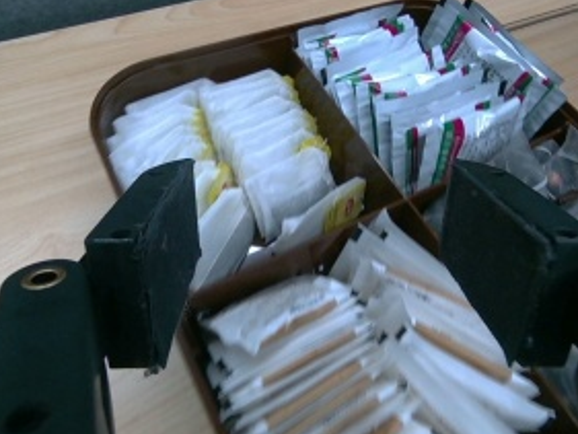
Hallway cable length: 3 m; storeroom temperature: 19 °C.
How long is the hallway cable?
The hallway cable is 3 m long.
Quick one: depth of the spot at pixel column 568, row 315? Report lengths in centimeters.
Approximately 7.8 cm.
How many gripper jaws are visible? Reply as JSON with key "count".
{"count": 2}
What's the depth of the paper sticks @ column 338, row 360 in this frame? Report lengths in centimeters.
The depth is 17.8 cm.
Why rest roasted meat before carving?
Resting helps the meat keep its juices when it is cut.
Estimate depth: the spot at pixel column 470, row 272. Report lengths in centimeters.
The camera is 10.0 cm from the spot at pixel column 470, row 272.
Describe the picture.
A brown compartment tray on a light wooden surface holds tea bags, paper sticks and silvery sachets, with dark gripper jaws in front.
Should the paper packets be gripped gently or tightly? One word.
Gently
